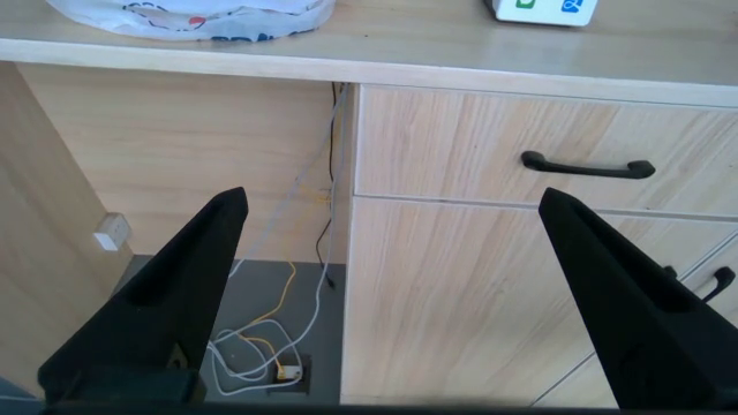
From the viewpoint of this photo, the point at (586, 155) is 35.6 cm away.
From the viewpoint of this photo, the point at (100, 344) is 7.0 cm away.
From the viewpoint of this photo, the point at (391, 355) is 67.0 cm away.
From the viewpoint of this photo, the point at (469, 82) is 30.8 cm away.
From the viewpoint of this photo, the point at (317, 72) is 31.3 cm away.
From the viewpoint of this photo, the point at (716, 383) is 6.5 cm away.
